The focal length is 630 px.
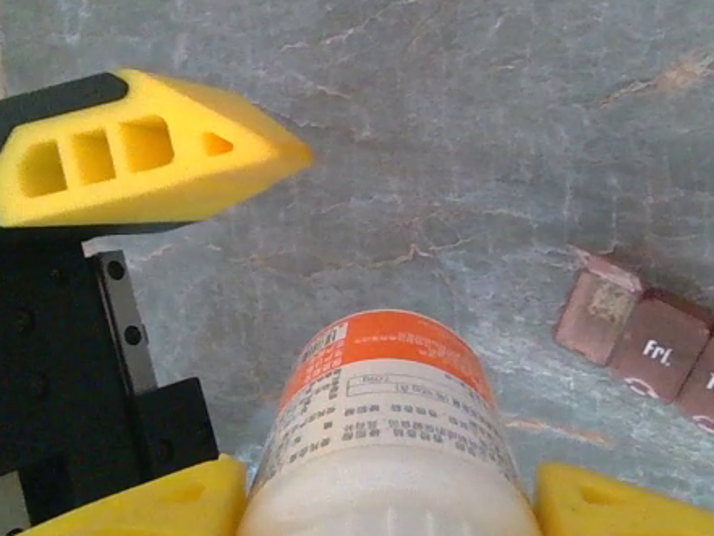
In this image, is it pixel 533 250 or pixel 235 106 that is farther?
pixel 533 250

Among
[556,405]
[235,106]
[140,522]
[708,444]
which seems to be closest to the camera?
[140,522]

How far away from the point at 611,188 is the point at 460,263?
86 millimetres

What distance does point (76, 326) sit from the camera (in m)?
0.16

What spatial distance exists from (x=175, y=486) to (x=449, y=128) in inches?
9.90

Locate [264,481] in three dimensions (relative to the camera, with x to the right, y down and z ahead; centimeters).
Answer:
(-1.2, 2.9, 8.7)

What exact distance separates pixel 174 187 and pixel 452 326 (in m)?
0.23

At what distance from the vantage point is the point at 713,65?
228 millimetres

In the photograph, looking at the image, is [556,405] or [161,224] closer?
[161,224]

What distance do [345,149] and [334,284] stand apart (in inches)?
3.19

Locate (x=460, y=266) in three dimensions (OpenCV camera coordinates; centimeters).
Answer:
(5.3, -0.1, 32.1)

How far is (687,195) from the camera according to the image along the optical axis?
0.804ft

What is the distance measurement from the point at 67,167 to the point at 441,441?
9.1cm

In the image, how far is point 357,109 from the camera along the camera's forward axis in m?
0.34

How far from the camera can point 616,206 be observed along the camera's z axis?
26.4 cm

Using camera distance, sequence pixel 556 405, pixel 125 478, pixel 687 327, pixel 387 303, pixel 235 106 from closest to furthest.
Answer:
pixel 235 106 < pixel 125 478 < pixel 687 327 < pixel 556 405 < pixel 387 303

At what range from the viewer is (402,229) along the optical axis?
33.8 cm

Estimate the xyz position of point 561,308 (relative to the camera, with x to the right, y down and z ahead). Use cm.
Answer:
(9.6, 1.9, 29.2)

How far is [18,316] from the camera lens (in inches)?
5.98

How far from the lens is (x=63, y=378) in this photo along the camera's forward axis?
6.25 inches

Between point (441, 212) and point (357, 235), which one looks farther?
point (357, 235)

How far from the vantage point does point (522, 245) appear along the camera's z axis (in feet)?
0.97
